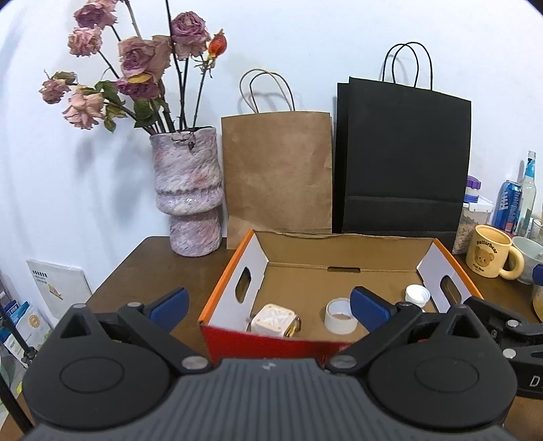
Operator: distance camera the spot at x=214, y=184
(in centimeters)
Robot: 44.6 centimeters
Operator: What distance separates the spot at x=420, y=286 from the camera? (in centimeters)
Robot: 34.1 centimeters
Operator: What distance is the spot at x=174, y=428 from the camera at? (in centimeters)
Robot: 3.5 centimeters
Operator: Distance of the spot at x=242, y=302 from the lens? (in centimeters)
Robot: 31.7 centimeters
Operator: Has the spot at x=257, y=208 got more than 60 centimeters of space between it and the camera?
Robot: No
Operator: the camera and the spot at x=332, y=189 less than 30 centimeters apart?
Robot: No
